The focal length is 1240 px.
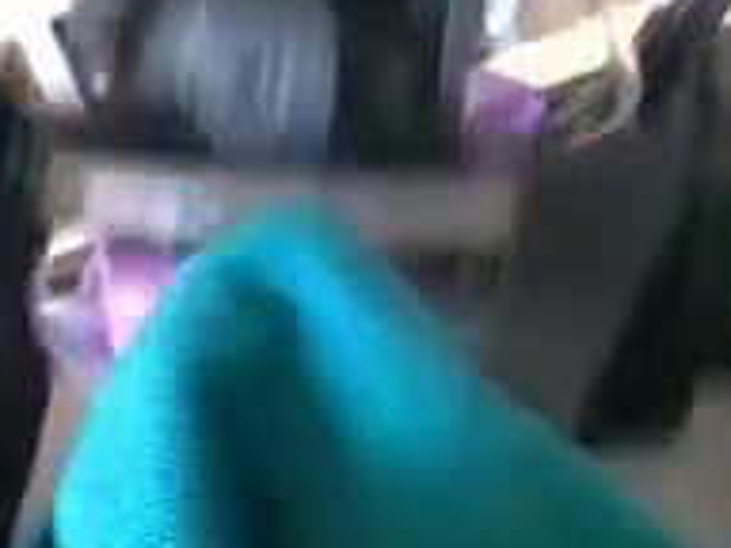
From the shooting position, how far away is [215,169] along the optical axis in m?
0.193

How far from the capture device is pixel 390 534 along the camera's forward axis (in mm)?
109

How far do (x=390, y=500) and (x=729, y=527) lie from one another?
0.349 m

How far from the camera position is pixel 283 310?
0.365 feet

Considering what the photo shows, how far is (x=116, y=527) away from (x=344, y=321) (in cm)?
2.7

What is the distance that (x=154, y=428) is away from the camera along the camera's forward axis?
102mm

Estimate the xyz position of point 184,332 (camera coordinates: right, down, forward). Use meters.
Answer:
(-0.016, 0.005, 0.107)

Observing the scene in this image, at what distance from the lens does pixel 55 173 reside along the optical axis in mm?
193

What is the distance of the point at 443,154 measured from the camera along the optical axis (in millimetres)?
191

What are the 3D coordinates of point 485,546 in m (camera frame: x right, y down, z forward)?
(0.010, 0.024, 0.111)

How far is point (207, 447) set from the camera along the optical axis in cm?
10.3

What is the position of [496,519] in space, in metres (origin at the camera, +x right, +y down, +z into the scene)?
(0.011, 0.022, 0.112)

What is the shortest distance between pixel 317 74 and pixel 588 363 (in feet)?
0.192

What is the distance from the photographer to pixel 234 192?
19.2cm

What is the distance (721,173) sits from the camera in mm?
174
